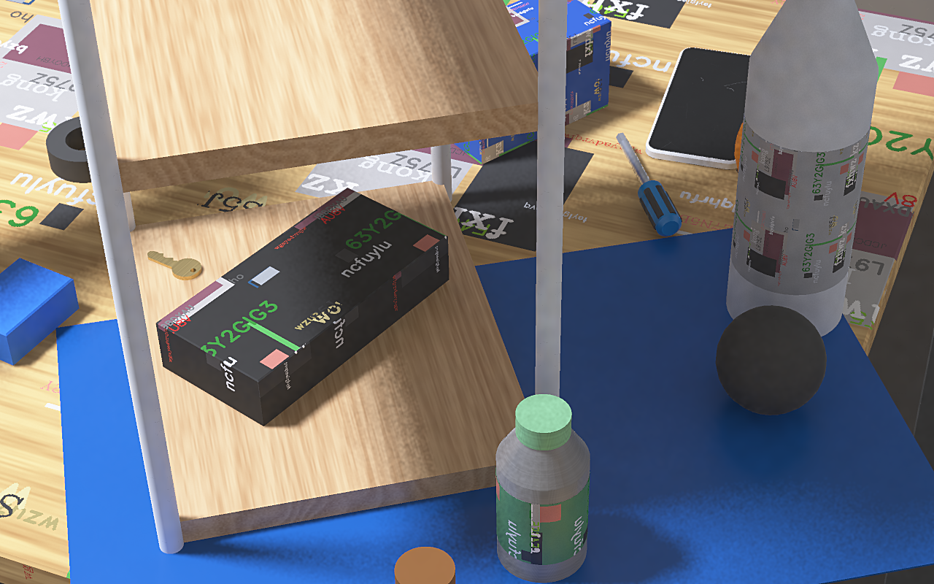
I want the one farther from the camera, the bottle at (542, 493) or the block at (31, 306). -> The block
Compute the depth of the spot at pixel (743, 426) in camera coordinates. -> 110.5 centimetres
Which is farther out, the ball at (770, 360) or the spot at pixel (60, 190)? -> The spot at pixel (60, 190)
Need depth of the box at (303, 304) from the camera. -> 111.6 centimetres
